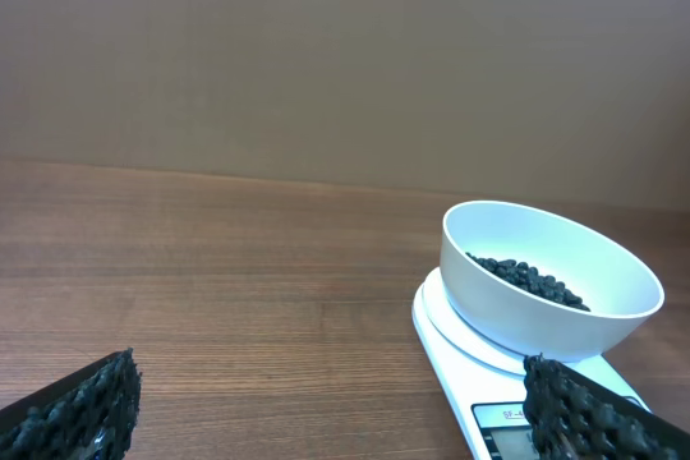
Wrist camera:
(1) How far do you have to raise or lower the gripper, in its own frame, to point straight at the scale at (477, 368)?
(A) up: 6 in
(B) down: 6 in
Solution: (B)
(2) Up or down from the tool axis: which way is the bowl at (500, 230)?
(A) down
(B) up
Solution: (A)
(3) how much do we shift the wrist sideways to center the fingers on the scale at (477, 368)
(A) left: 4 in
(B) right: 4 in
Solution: (B)
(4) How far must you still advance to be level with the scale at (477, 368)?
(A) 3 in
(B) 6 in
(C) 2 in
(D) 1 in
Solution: (B)
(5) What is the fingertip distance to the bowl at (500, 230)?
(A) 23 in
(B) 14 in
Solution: (B)
